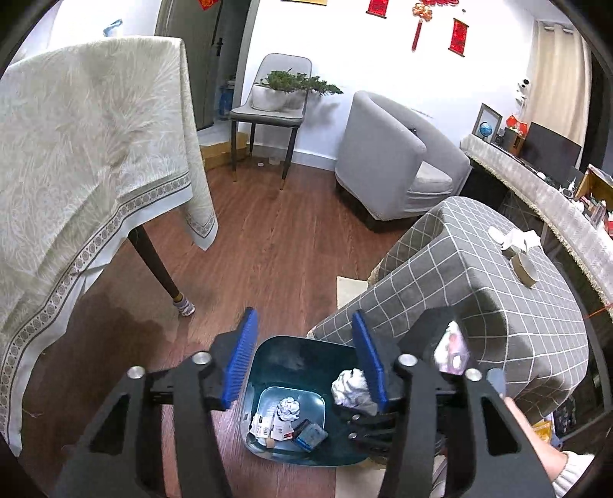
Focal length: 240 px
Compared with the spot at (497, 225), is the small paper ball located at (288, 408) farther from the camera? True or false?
True.
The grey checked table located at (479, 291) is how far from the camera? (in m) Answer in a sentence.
The range from the camera to the grey checked table located at (479, 291) is 0.225 metres.
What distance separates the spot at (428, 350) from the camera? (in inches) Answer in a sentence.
From the lens, the spot at (428, 350) is about 5.1 inches away.
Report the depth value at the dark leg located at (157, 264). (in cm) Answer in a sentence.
The dark leg located at (157, 264) has a depth from the camera of 49.6 centimetres.
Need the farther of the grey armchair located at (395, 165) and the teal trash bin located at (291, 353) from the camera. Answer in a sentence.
When the grey armchair located at (395, 165) and the teal trash bin located at (291, 353) are compared by camera distance, the farther is the grey armchair.
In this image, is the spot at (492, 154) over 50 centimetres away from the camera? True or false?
True.
